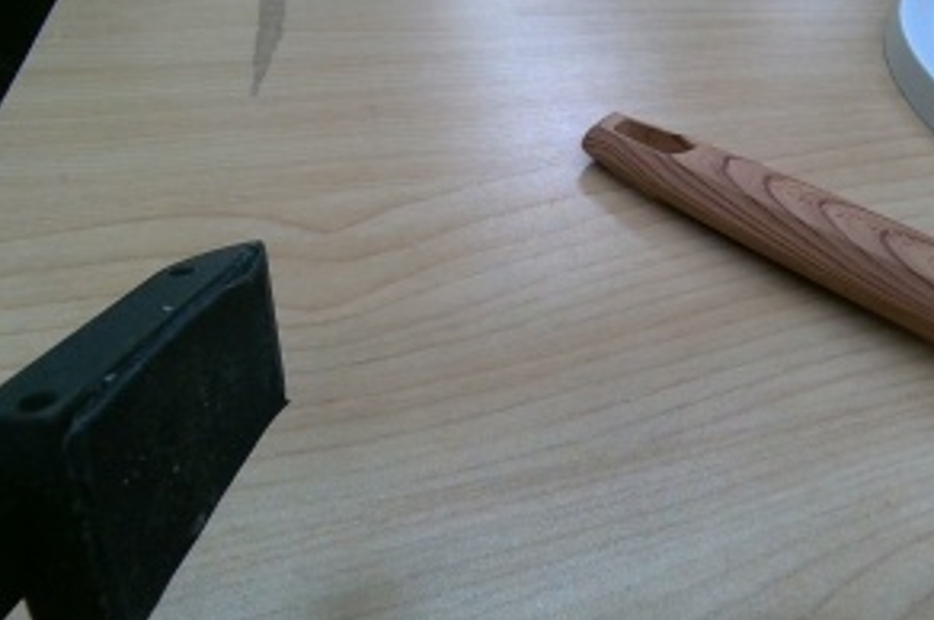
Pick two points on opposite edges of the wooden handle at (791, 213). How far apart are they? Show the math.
Real size ≈ 1.8 cm
Edges: (770, 257), (805, 185)
Size in the image = √((805 - 770)² + (257 - 185)²) = 80 px
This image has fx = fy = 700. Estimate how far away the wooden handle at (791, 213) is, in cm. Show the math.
Depth = focal length · real size / size in the image = 700 · 1.8 / 80 = 15.8 cm
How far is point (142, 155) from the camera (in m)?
0.19
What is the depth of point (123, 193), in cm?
17.5
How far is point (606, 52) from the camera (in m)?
0.24
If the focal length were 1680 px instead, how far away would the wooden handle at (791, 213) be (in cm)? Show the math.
Depth = focal length · real size / size in the image = 1680 · 1.8 / 80 = 37.8 cm
